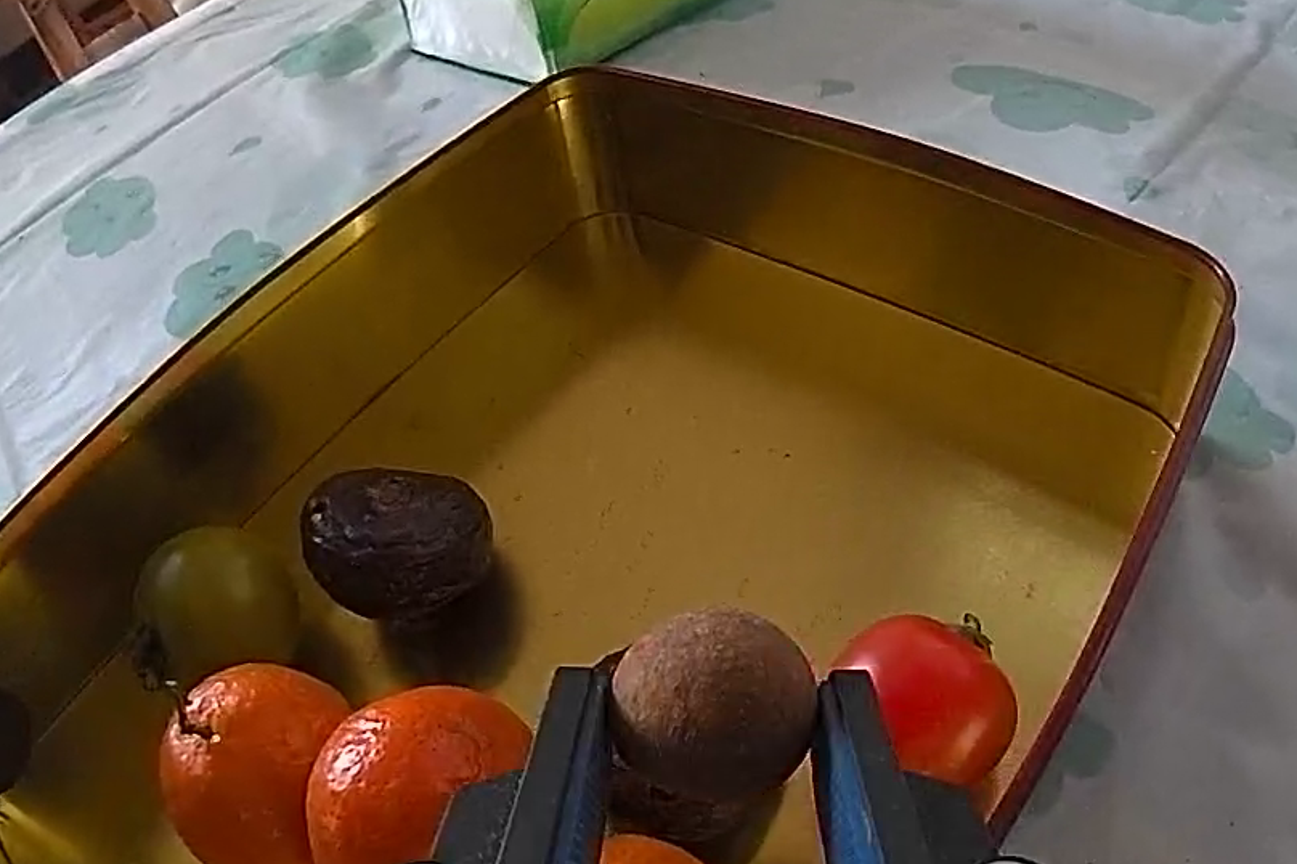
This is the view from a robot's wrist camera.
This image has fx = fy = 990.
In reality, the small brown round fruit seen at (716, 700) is 2 cm wide.
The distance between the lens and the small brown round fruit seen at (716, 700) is 10 cm.
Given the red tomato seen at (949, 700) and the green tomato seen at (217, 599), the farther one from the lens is the green tomato.
